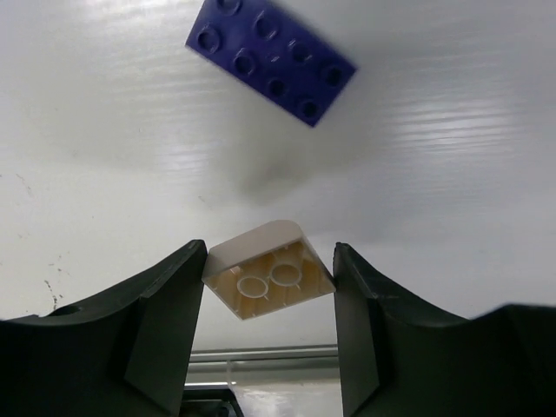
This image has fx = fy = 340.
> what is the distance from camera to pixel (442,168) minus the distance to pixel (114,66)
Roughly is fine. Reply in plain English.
About 0.02m further away.
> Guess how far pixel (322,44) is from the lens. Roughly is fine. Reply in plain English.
Pixel (322,44) sits about 0.13m away.
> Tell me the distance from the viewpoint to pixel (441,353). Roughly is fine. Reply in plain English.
Somewhere near 0.05m.
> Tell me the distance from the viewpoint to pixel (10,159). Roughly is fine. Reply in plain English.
The camera is 0.18m from pixel (10,159).
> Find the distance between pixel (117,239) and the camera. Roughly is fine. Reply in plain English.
Close to 0.21m.
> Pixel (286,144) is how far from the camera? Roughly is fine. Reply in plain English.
Roughly 0.17m.
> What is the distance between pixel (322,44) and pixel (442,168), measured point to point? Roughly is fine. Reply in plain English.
roughly 0.09m
